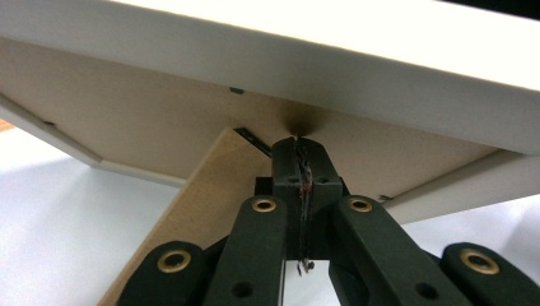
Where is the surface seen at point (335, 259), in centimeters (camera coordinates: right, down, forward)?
(1.9, 3.1, 8.0)

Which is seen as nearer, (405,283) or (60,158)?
(405,283)

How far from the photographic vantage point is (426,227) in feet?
0.808

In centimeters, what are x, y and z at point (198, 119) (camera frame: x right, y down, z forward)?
(-3.3, -1.5, 12.5)

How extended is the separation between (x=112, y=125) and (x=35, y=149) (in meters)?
0.151

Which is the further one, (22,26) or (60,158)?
(60,158)

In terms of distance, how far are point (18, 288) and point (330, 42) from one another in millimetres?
239

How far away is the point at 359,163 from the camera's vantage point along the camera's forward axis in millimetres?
149

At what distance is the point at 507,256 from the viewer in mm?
237

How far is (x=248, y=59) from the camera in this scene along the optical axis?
7.5 cm

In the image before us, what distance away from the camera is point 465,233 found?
0.247 m

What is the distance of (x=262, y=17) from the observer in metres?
0.067

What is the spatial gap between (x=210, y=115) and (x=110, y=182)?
0.558ft

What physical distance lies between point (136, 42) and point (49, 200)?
0.212 metres

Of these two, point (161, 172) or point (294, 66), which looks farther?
point (161, 172)

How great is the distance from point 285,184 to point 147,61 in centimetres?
5.6

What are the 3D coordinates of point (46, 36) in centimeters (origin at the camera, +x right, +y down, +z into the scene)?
(-5.6, -2.9, 6.8)

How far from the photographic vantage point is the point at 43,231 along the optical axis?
20.4cm

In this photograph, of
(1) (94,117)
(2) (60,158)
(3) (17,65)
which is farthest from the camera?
(2) (60,158)

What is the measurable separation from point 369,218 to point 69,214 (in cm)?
23.7

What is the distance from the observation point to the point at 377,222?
66mm

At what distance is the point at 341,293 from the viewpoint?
75mm

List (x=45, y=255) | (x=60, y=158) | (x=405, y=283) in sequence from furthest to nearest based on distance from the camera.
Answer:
1. (x=60, y=158)
2. (x=45, y=255)
3. (x=405, y=283)
